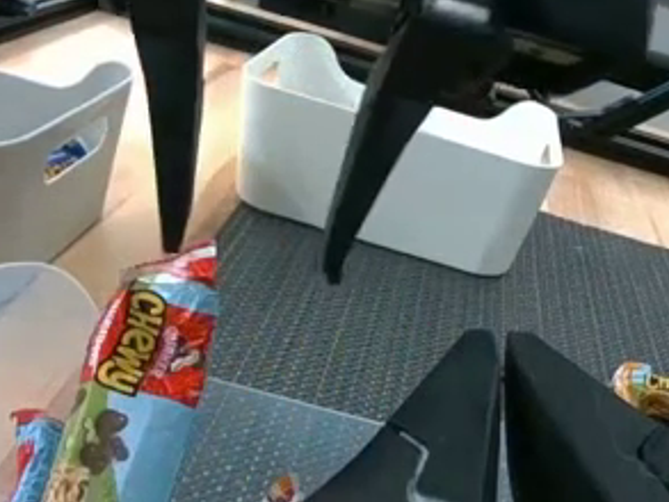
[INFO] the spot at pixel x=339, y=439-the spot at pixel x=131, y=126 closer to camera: spot at pixel x=339, y=439
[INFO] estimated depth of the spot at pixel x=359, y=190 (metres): 0.198
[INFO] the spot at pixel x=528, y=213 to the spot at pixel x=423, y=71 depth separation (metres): 0.261
